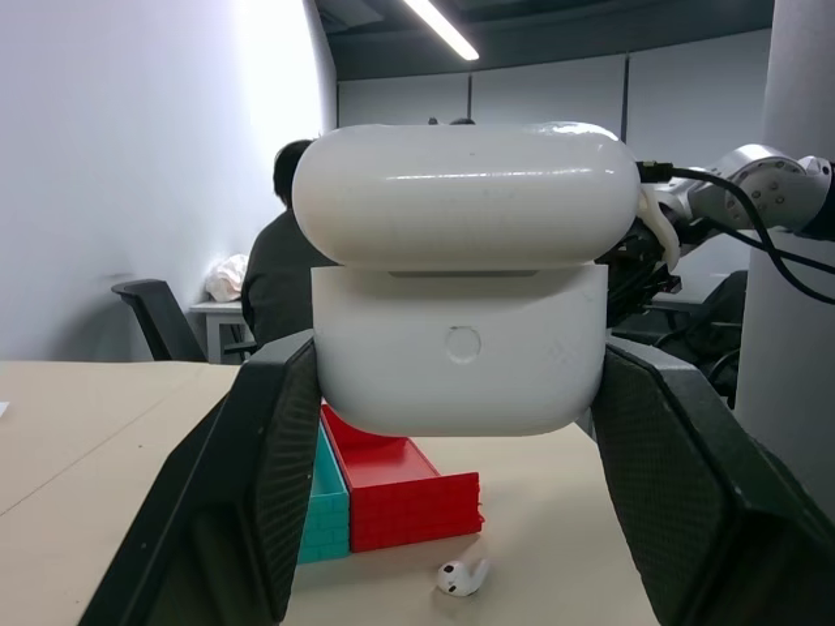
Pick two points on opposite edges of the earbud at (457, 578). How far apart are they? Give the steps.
Physical size ≈ 2.4 cm
Endpoints: (437, 580), (484, 577)
Size in pixels = √((484 - 437)² + (580 - 577)²) = 47 px
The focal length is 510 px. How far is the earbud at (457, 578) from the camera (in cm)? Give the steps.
Distance from the camera = focal length · physical size / size in pixels = 510 · 2.4 / 47 = 26.0 cm
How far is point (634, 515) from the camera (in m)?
0.076
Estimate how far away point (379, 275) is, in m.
0.086
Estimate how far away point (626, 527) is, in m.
0.079
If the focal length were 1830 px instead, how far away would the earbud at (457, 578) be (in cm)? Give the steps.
Distance from the camera = focal length · physical size / size in pixels = 1830 · 2.4 / 47 = 93.4 cm
